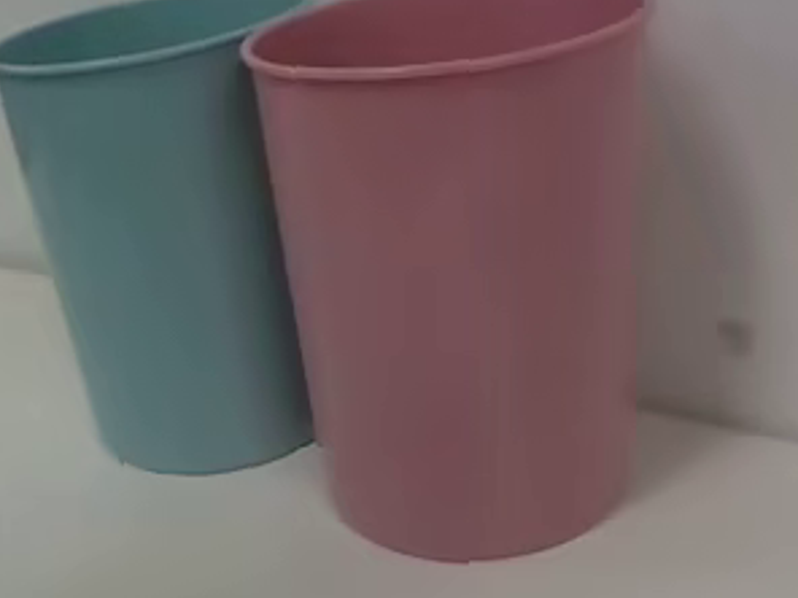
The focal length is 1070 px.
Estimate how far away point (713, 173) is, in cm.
48.2
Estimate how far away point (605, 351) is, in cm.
44.2
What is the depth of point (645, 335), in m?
0.546
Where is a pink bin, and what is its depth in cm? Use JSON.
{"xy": [456, 216], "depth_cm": 39.0}
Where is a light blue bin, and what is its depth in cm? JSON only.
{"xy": [144, 162], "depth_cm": 48.1}
